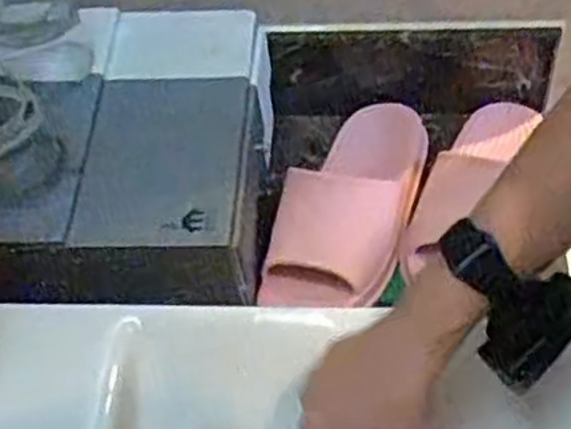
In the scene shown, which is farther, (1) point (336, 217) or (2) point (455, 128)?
(2) point (455, 128)

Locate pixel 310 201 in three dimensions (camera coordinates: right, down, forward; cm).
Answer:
(2.1, -1.0, 70.6)

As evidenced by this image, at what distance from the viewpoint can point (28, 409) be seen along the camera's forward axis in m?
0.553

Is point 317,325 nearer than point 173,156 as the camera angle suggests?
Yes

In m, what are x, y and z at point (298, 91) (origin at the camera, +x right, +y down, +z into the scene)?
(0.013, -0.116, 0.824)

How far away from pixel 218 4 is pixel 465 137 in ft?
0.806

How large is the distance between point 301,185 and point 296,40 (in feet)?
0.512

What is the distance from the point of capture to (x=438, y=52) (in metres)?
0.783

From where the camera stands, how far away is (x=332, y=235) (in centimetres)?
70.3

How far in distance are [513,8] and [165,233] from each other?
36.4 centimetres

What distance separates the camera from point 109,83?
0.714m

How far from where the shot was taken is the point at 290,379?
569 millimetres

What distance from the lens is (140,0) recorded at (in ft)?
2.490

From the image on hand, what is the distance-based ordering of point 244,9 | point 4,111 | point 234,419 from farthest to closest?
point 244,9 > point 4,111 > point 234,419

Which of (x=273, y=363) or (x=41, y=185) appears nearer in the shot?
(x=273, y=363)

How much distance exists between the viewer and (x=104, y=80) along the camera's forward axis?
2.350ft

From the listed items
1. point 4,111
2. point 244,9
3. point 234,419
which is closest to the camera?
point 234,419

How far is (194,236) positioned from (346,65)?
0.267 m

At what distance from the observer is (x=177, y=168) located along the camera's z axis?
0.653m

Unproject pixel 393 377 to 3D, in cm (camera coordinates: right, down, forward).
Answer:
(5.7, 8.7, 44.9)

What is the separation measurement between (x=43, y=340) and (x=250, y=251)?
0.161m

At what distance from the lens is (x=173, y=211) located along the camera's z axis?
62.9 cm

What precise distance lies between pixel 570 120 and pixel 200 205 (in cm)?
29.4
